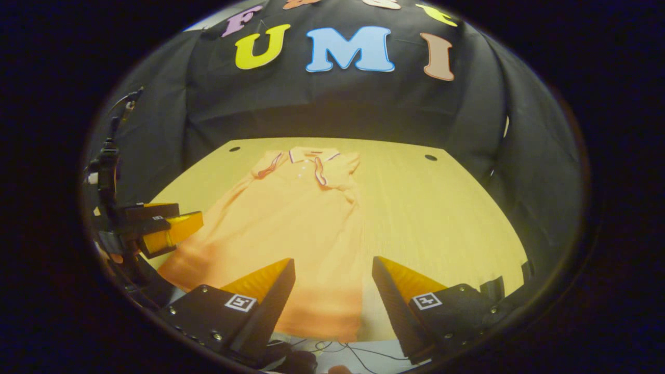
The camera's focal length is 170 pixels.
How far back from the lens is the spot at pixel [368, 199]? about 37.5 centimeters
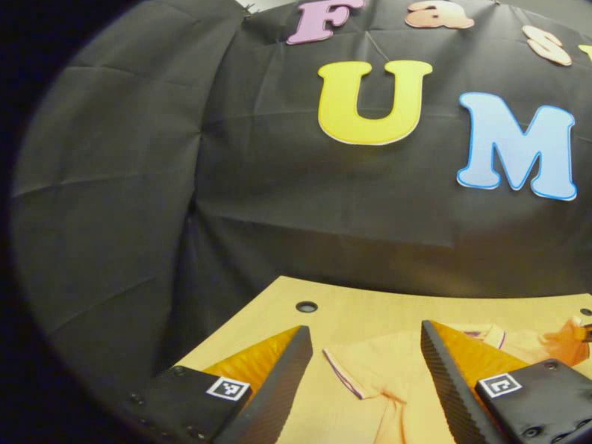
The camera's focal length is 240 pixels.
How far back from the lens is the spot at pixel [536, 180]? about 37.2 centimeters
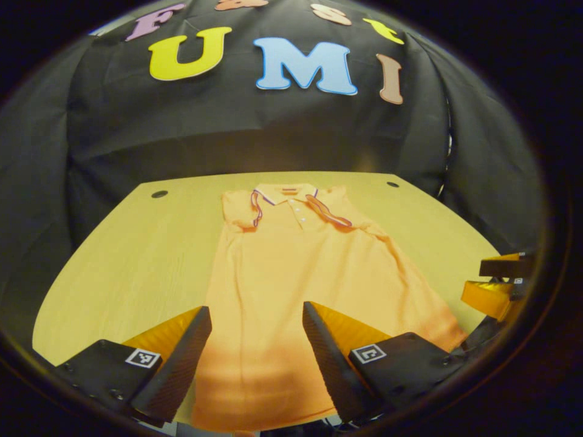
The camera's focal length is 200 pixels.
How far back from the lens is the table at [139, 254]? about 28.2 centimeters
